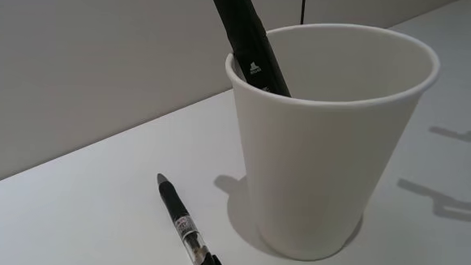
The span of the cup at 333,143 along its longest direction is 4.7 inches.
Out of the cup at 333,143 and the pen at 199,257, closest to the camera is the cup.
